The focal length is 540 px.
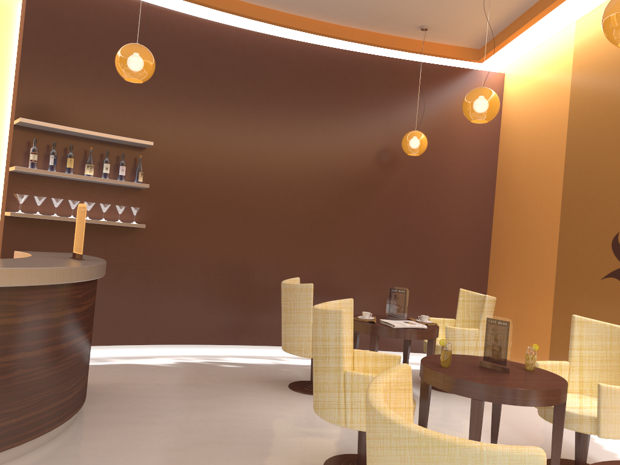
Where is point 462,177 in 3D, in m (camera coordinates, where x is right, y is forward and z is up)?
(1.96, 6.92, 0.71)

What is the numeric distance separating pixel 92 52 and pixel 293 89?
7.41 ft

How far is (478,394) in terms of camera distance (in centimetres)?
299

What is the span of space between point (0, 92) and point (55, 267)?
11.7ft

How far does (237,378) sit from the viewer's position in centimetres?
522

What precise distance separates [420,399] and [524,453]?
2.64 m

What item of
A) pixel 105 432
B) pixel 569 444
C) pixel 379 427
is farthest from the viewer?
pixel 569 444

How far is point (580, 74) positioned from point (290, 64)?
3.16m

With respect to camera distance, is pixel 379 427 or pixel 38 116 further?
pixel 38 116

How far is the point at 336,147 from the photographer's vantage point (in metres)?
6.64

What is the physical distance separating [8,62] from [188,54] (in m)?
1.88

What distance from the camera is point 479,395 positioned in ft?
9.79

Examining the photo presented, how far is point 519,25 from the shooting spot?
5.77 metres

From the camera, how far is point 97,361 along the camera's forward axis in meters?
5.40

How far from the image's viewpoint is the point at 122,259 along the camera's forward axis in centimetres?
573

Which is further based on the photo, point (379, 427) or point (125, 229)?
point (125, 229)

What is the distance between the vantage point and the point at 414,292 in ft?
22.4

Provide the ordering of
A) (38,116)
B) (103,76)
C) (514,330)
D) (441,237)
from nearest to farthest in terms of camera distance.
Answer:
(38,116) → (103,76) → (514,330) → (441,237)

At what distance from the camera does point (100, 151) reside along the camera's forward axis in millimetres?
5579

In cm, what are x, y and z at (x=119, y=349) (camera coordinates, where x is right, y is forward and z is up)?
(-207, 584, -127)

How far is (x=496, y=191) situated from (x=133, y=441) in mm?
5321

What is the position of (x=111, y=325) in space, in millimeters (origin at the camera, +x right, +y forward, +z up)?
(-2107, 5688, -985)

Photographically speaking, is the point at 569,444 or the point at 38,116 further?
the point at 38,116
